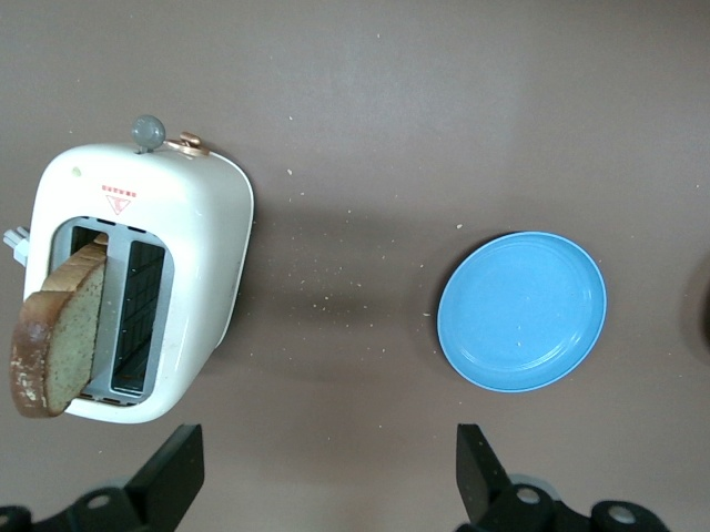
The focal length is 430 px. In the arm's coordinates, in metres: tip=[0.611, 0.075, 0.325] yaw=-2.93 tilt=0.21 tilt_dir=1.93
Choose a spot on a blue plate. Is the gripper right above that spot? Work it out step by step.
Blue plate: at (521, 311)
Where the gripper would land: (338, 239)
Offset right in the image ~ 0.215 m
Offset up in the image ~ -0.094 m
Image right, in the arm's axes = (cos(yaw), sin(yaw)) = (cos(-2.93), sin(-2.93)) = (-0.978, -0.210)
Image up, in the arm's axes = (-sin(yaw), cos(yaw)) = (0.210, -0.978)
Move = offset right * image right + offset up * image up = 0.215 * (-0.978, -0.210) + (-0.094) * (0.210, -0.978) = (-0.230, 0.047) m
Target = tip + move = (0.611, 0.075) + (-0.230, 0.047) = (0.381, 0.122) m
Distance to move = sqrt((-0.230)**2 + 0.047**2) = 0.235 m
Lined up (within 0.02 m)? 0.235 >= 0.02, so no
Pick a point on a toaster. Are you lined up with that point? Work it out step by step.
Toaster: at (139, 293)
Where the gripper would land: (338, 239)
Offset right in the image ~ -0.168 m
Offset up in the image ~ -0.013 m
Image right, in the arm's axes = (cos(yaw), sin(yaw)) = (cos(-2.93), sin(-2.93)) = (-0.978, -0.210)
Image up, in the arm's axes = (-sin(yaw), cos(yaw)) = (0.210, -0.978)
Move = offset right * image right + offset up * image up = -0.168 * (-0.978, -0.210) + (-0.013) * (0.210, -0.978) = (0.162, 0.048) m
Target = tip + move = (0.611, 0.075) + (0.162, 0.048) = (0.773, 0.123) m
Distance to move = sqrt(0.162**2 + 0.048**2) = 0.169 m
Lined up (within 0.02 m)? 0.169 >= 0.02, so no
